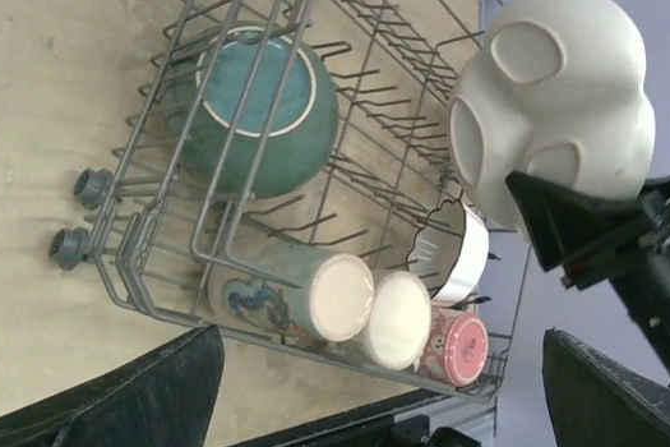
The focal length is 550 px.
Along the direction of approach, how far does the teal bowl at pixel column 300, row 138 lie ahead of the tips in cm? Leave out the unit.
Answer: 28.1
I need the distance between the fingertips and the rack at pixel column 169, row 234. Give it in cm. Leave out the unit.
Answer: 42.0
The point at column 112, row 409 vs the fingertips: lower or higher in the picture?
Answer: Lower
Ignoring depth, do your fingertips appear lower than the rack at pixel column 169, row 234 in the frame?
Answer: Yes
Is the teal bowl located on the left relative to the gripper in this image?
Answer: Yes
